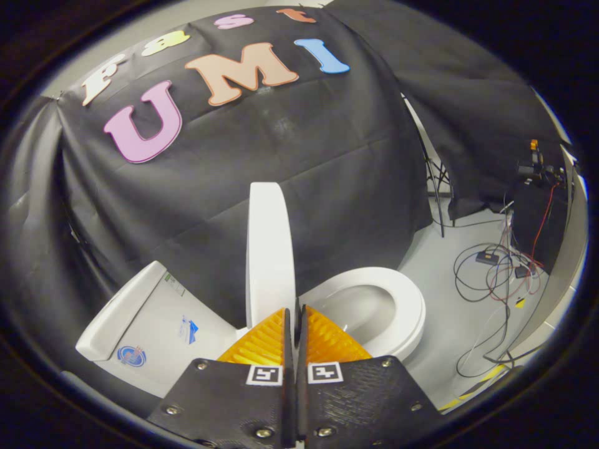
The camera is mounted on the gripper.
Say which is nearer to the lens: the surface at (238,297) or the surface at (145,144).
The surface at (145,144) is in front.
camera to the surface at (362,327) distance pls
Give it in cm. A rough figure will do.
Looks like 43 cm.
Give me the range from the camera to the surface at (204,340). Give it in cm. A rough figure will do.
That's 34 cm.
The surface at (166,184) is how far from the camera (cm)? A rough figure will do.
Looks like 58 cm.
Which object has the greater depth, the surface at (400,201) or the surface at (150,172)?
The surface at (400,201) is more distant.
